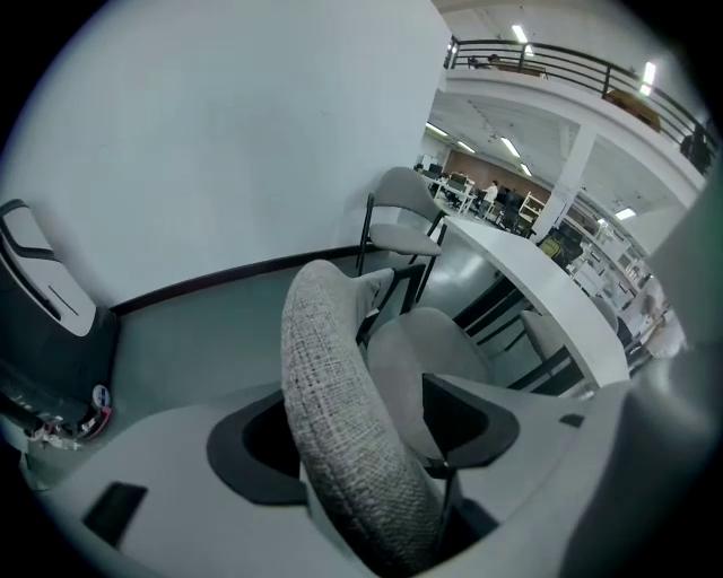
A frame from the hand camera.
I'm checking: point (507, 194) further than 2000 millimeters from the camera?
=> yes
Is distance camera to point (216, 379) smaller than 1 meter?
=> yes
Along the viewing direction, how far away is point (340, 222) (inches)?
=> ~47 inches
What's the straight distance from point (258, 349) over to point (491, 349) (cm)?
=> ~154 centimeters
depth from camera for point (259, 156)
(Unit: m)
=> ~0.63 meters
